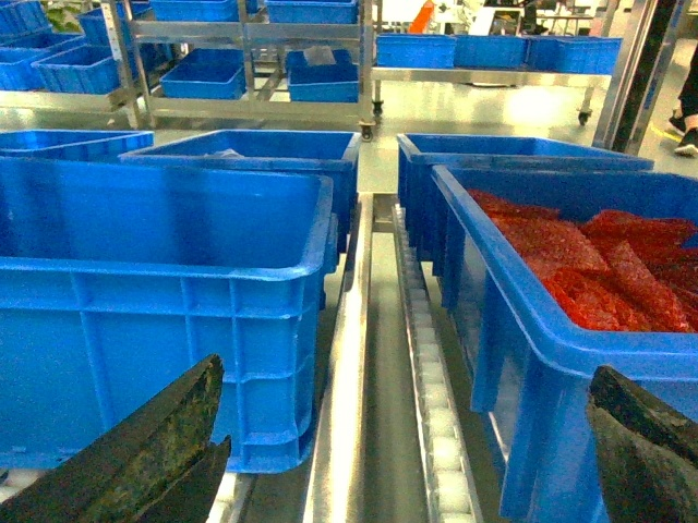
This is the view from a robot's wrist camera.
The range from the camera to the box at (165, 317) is two hundred fifty-nine millimetres.
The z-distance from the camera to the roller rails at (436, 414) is three hundred ninety-two millimetres.
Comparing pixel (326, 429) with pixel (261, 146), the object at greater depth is pixel (261, 146).
